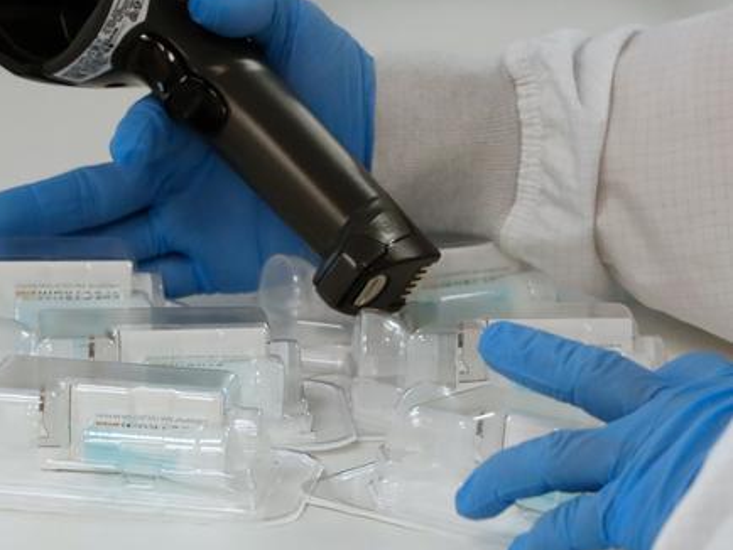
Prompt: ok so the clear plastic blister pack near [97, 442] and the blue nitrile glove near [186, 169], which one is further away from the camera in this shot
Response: blue nitrile glove

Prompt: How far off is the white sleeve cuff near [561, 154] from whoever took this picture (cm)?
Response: 89.0

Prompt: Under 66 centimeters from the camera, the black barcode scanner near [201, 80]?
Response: No

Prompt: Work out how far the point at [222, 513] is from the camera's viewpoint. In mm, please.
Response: 755

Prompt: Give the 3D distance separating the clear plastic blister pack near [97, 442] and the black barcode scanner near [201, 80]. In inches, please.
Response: 6.2

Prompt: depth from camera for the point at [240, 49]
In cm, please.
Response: 86.4

